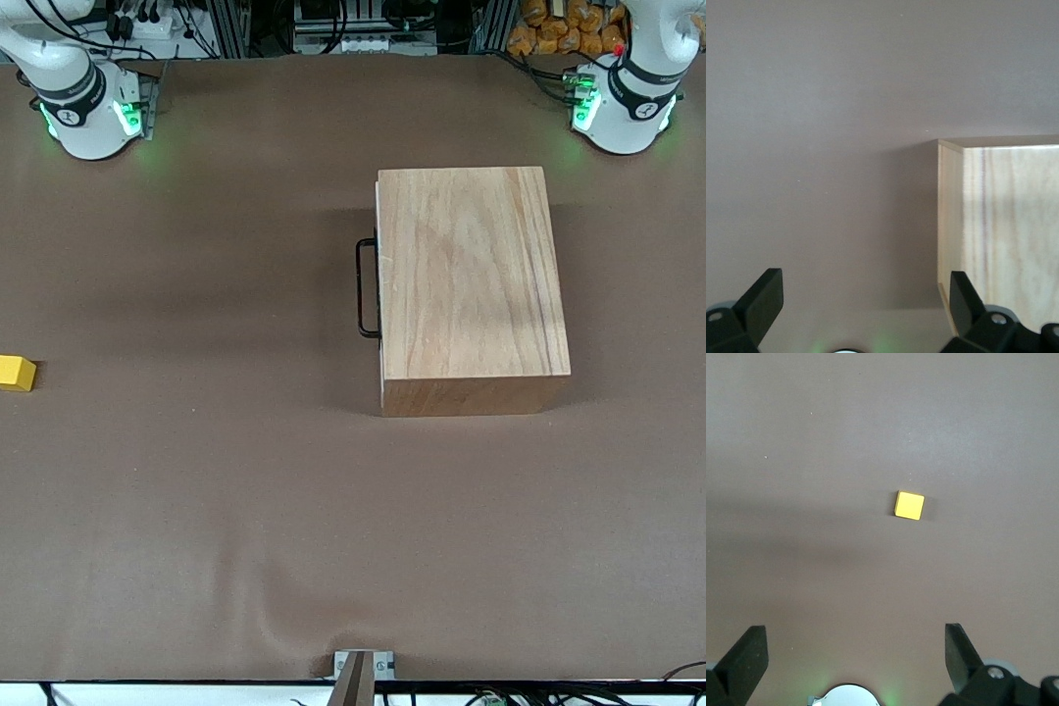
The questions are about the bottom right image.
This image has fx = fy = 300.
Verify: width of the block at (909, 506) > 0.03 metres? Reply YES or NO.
YES
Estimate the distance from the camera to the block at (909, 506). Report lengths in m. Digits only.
0.618
